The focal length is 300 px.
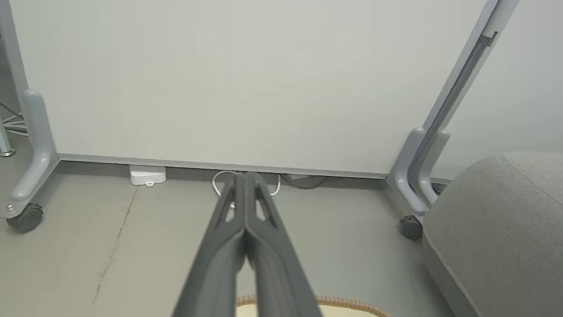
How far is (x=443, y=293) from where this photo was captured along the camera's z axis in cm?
62.5

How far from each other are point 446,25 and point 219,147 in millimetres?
589

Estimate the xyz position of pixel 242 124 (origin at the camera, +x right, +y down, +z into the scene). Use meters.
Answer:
(-0.094, -0.084, 0.729)

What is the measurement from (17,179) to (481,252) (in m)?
1.03

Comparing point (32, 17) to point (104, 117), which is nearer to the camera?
point (32, 17)

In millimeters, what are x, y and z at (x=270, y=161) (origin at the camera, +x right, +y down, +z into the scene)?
(-29, 8, 809)

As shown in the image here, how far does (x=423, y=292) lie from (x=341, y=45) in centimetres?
58.1

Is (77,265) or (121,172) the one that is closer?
(77,265)

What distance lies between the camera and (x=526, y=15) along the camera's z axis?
696mm

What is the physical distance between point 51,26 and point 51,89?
0.14 metres

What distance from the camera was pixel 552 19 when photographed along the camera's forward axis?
27.93 inches

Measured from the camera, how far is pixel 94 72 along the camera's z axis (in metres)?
0.59

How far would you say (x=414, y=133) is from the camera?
843mm

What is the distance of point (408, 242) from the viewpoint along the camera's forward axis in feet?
2.66

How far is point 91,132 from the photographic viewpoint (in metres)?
0.67

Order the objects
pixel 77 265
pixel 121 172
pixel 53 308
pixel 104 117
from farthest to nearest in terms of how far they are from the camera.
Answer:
pixel 121 172, pixel 104 117, pixel 77 265, pixel 53 308

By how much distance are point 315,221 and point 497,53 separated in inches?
23.63

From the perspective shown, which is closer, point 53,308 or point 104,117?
point 53,308

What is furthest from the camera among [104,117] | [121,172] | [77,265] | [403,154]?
[403,154]

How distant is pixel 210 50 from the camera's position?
0.61 meters

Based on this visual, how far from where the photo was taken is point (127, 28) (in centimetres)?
55.8

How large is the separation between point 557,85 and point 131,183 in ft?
3.81

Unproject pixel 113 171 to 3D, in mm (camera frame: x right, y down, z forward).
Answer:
(-462, 36, 779)
